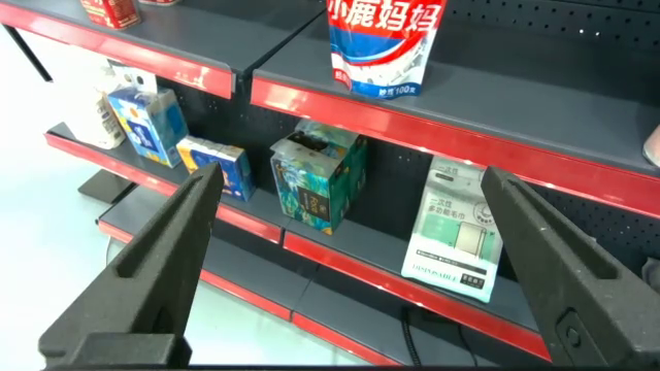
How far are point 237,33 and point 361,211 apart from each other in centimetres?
44.6

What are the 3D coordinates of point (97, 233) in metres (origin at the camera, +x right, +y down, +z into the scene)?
(-0.920, 0.169, 1.358)

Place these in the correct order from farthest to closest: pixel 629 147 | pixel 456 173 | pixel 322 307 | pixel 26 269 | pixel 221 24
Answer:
pixel 26 269 > pixel 322 307 > pixel 456 173 > pixel 221 24 > pixel 629 147

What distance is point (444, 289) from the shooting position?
2.142 feet

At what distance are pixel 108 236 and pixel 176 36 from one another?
1106 millimetres

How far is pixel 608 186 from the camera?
35.2 cm

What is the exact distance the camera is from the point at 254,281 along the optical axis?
103.0 centimetres

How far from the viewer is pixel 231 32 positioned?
548 millimetres

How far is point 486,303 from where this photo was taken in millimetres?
638

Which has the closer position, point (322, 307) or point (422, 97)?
point (422, 97)

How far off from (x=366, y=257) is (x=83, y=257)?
3.848ft

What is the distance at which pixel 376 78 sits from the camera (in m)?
0.41

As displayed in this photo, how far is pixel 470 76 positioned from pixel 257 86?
0.962 ft

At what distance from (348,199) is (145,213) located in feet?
2.75

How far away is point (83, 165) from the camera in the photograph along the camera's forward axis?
63.27 inches

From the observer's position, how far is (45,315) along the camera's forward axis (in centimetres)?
115.4

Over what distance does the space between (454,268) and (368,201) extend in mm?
248

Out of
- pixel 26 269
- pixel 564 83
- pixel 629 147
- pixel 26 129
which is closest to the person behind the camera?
pixel 629 147

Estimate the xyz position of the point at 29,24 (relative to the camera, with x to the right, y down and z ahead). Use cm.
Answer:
(-55.1, -31.0, 63.0)

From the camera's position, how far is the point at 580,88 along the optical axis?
1.447 feet

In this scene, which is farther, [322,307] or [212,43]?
[322,307]

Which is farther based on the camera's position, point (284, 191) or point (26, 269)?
point (26, 269)

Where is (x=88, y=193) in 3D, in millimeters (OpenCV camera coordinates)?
(-1046, 9, 1483)
